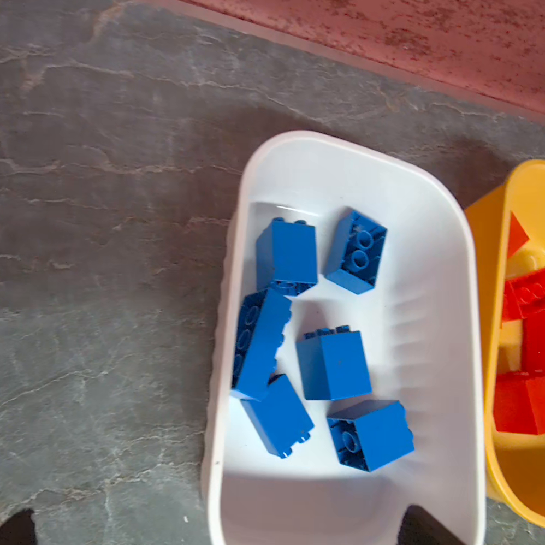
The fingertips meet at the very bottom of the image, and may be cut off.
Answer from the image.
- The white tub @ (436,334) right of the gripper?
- Yes.
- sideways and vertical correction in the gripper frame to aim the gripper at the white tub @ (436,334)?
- 15cm right, 3cm down.
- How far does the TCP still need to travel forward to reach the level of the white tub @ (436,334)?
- Around 16cm.
